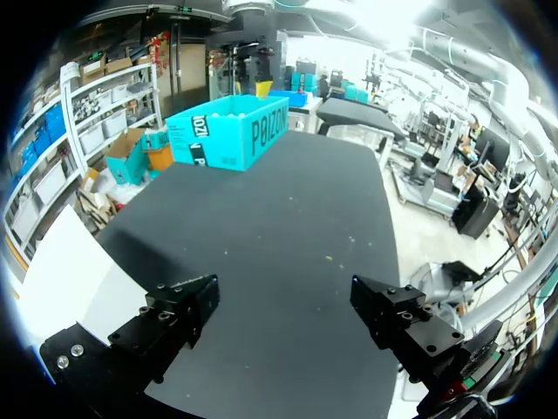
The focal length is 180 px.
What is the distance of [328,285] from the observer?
10.76 inches

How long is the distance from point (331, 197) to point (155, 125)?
8.223 feet

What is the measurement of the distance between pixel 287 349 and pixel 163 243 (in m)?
0.293

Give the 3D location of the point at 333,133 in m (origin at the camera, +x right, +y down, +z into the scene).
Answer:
(0.399, -0.711, 1.445)

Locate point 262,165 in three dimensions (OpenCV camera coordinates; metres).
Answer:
(-0.071, -0.148, 0.520)

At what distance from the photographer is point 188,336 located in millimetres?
65

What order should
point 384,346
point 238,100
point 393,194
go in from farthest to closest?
point 393,194, point 238,100, point 384,346

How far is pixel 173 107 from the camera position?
1931 millimetres

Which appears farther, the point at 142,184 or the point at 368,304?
the point at 142,184

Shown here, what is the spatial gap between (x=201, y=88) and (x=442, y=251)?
14.838 feet

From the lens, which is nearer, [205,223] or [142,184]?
[205,223]

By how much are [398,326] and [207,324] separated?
9.73 inches

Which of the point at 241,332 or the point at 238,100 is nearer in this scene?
the point at 241,332

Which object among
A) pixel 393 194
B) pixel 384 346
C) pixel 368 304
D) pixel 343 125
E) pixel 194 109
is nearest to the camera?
pixel 384 346

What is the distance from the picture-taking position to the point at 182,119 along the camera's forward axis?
1.340 ft

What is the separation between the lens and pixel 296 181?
0.473m

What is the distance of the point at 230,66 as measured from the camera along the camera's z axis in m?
2.679

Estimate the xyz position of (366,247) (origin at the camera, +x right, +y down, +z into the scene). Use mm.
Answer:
(154, 60, 331)

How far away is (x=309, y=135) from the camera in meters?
0.734

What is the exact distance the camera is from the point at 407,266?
113.2 cm

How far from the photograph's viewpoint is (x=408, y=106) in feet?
10.861

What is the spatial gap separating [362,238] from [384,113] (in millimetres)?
2046

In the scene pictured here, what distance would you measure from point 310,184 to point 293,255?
8.67 inches
